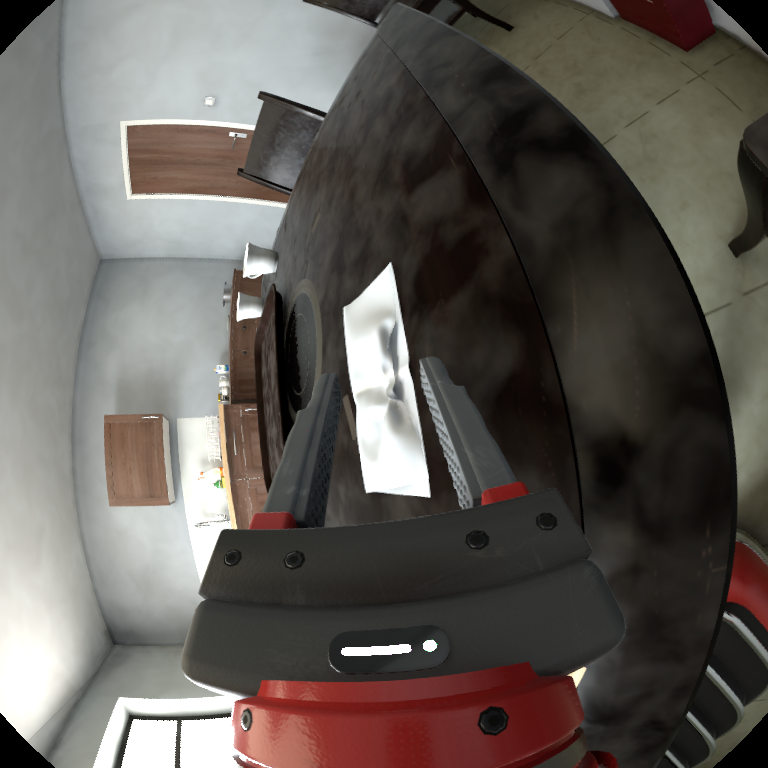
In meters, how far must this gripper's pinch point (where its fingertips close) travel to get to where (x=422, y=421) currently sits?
0.051

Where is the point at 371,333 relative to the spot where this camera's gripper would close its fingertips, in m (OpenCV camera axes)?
(-0.008, -0.037, 0.067)

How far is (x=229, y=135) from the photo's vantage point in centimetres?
164.1

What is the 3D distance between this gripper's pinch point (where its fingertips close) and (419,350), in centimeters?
4.7

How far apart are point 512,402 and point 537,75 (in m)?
1.455

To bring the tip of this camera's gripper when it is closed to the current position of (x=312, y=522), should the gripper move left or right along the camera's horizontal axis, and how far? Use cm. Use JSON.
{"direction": "left", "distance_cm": 1.9}

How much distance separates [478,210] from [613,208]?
79mm

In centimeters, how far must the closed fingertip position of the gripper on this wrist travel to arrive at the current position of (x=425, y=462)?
6.9

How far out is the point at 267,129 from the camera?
2.657ft

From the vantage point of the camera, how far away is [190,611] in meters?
1.952

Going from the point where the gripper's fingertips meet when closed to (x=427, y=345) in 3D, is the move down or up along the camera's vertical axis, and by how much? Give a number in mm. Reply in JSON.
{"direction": "up", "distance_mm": 22}

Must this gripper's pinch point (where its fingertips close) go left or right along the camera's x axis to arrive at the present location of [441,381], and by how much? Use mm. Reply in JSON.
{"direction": "right", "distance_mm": 28}

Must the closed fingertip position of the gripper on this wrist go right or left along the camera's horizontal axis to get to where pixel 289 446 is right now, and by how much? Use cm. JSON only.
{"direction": "left", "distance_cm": 3.3}

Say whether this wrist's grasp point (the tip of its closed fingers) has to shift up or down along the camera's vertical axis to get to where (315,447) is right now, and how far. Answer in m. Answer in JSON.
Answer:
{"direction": "down", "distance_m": 0.026}

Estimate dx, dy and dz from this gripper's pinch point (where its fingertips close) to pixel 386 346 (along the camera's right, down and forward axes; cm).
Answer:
(0.4, -2.5, 5.9)

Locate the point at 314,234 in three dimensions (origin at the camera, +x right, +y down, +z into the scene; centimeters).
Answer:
(-10.4, -22.3, 40.9)

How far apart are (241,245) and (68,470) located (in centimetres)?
305.7

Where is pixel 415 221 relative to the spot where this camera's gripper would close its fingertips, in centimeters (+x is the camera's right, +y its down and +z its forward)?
(2.5, -11.5, 3.1)

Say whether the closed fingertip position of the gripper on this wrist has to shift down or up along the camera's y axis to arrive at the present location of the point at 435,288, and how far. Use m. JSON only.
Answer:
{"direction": "up", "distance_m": 0.058}

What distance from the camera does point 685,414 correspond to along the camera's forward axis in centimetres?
7.0
